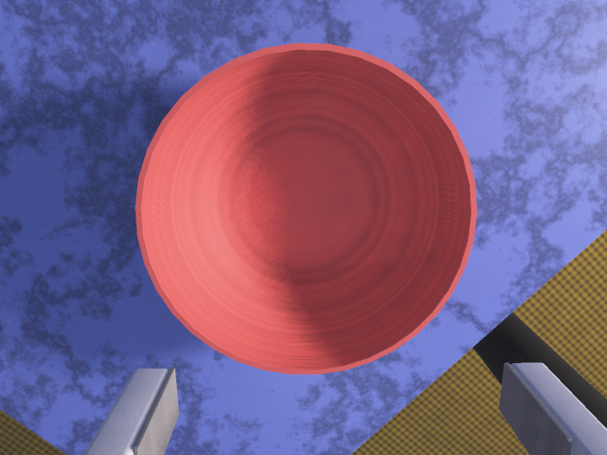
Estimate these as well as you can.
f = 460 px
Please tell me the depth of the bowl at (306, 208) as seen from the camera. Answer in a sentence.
The bowl at (306, 208) sits about 300 millimetres away.

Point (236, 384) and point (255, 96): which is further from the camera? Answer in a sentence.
Point (236, 384), it's more distant.

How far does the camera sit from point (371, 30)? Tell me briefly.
277 millimetres from the camera.

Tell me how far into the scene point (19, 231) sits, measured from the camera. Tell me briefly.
303 millimetres from the camera.

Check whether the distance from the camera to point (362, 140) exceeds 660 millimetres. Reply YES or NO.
NO.

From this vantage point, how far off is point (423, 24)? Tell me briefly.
About 277 millimetres.

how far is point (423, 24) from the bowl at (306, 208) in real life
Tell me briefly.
Somewhere around 133 millimetres.

